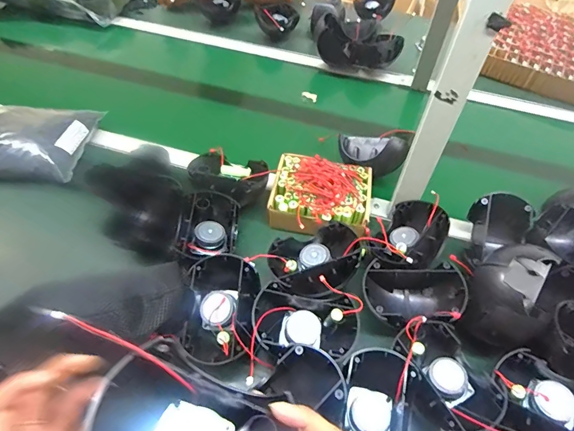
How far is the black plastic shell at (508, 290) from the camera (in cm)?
49.2
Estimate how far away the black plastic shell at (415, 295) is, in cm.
52.4
